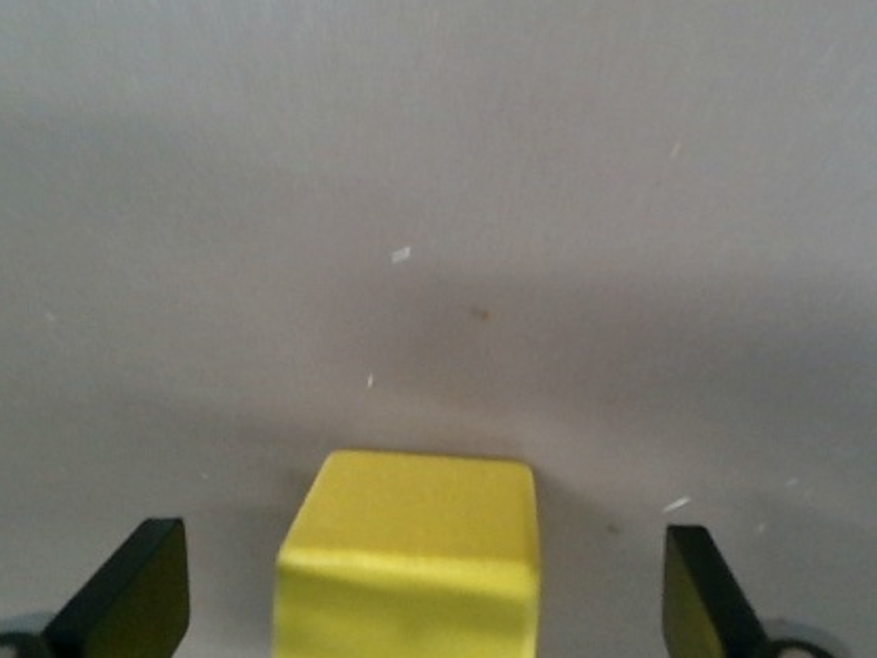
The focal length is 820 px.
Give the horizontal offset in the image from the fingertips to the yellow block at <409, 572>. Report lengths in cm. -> Best guess: 0.3 centimetres left.
